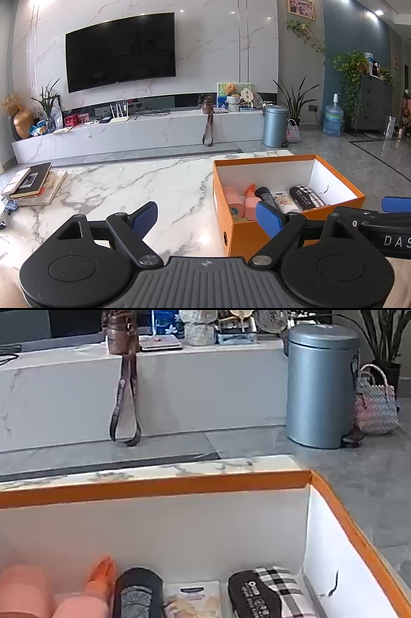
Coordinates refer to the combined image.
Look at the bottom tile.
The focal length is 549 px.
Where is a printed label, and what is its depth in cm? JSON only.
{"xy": [195, 615], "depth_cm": 45.7}
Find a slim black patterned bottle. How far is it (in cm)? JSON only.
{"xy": [136, 609], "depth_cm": 45.8}
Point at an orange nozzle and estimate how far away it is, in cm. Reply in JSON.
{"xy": [102, 577], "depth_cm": 51.1}
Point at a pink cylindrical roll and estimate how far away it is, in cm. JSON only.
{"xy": [19, 613], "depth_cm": 42.7}
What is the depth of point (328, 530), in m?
0.443
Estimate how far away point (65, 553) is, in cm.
50.5
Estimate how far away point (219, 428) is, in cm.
202.1
